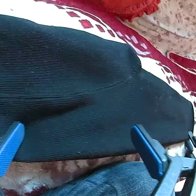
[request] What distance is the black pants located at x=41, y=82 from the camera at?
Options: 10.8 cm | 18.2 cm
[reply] 10.8 cm
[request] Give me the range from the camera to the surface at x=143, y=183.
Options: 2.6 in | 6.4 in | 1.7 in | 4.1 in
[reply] 4.1 in
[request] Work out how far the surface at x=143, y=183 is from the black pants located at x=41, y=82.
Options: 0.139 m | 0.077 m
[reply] 0.139 m
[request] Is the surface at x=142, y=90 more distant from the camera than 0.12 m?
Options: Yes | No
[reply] Yes
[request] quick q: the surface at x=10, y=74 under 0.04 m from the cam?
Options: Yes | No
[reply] No
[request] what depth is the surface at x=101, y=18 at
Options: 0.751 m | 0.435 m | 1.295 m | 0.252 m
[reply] 0.252 m
